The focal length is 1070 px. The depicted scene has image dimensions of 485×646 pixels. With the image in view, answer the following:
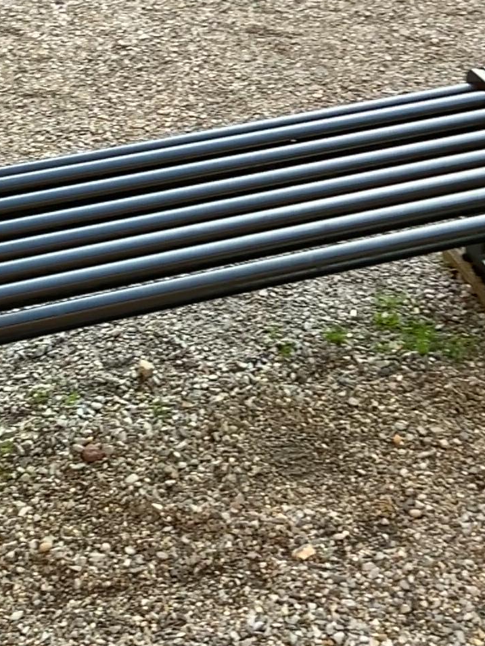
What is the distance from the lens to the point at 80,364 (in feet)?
7.51

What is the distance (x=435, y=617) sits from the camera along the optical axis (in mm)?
1819

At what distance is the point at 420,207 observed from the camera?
192 cm

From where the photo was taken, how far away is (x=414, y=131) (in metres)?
2.17

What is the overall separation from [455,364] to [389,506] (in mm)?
442

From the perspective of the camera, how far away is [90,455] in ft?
6.88

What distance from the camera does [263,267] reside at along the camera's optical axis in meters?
1.79

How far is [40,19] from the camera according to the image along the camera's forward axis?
3702mm

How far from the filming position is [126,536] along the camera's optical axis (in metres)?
1.94

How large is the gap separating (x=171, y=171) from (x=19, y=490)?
664 millimetres

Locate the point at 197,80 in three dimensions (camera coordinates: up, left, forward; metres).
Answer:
(0.77, 0.14, 3.34)

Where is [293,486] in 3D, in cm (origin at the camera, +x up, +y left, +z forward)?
(-30, -9, 204)

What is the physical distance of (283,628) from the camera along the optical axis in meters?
1.80

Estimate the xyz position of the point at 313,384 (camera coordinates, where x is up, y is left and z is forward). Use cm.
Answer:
(-13, -15, 226)
